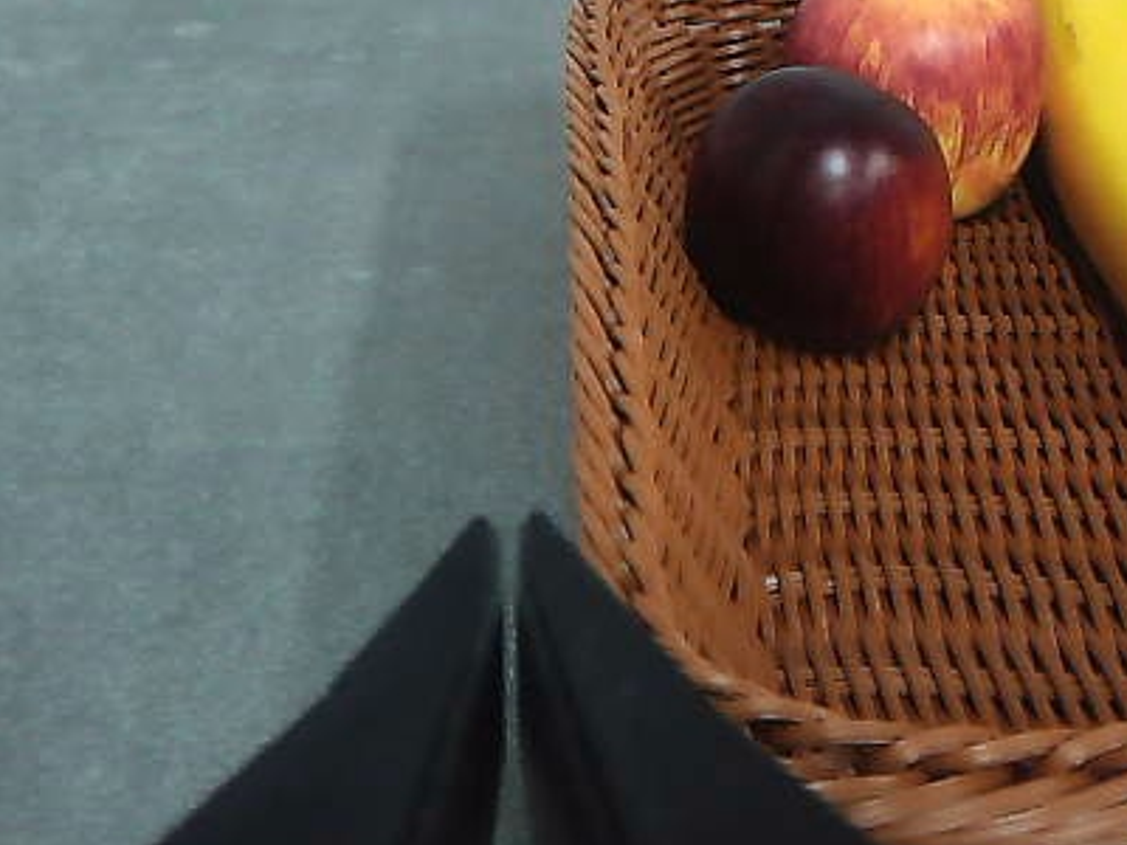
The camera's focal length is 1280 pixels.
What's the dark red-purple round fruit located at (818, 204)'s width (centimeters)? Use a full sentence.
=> In reality, the dark red-purple round fruit located at (818, 204) is 6.4 cm wide.
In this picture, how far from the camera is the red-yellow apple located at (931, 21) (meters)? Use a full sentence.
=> The z-distance from the camera to the red-yellow apple located at (931, 21) is 0.327 m.
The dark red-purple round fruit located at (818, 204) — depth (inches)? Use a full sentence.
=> The estimated depth of the dark red-purple round fruit located at (818, 204) from the camera is 11.4 in.
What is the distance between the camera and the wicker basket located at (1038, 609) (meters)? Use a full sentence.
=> From the lens, the wicker basket located at (1038, 609) is about 0.250 m away.
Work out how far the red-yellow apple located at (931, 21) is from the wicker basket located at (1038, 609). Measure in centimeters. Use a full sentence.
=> The red-yellow apple located at (931, 21) and the wicker basket located at (1038, 609) are 14.9 cm apart.
